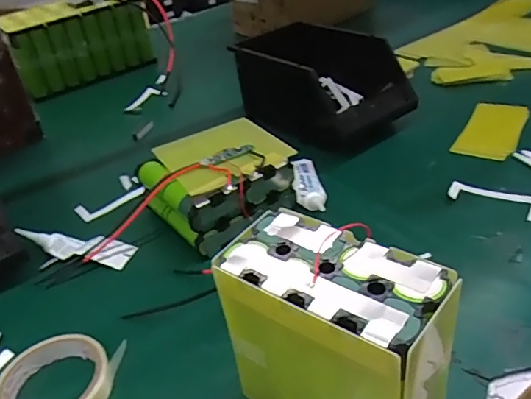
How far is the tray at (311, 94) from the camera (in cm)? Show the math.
Opposite edges: (240, 87), (413, 87)
Actual size ~ 25.6 cm
Size in pixels = 413 - 240 = 173 px
Focal length ~ 510 px
Distance = focal length * actual size / size in pixels = 510 * 25.6 / 173 = 75.5 cm
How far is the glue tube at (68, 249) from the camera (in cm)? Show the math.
Opposite edges: (14, 231), (136, 252)
Actual size ~ 14.5 cm
Size in pixels = sqrt((136 - 14)**2 + (252 - 231)**2) = 124 px
Distance = focal length * actual size / size in pixels = 510 * 14.5 / 124 = 59.6 cm
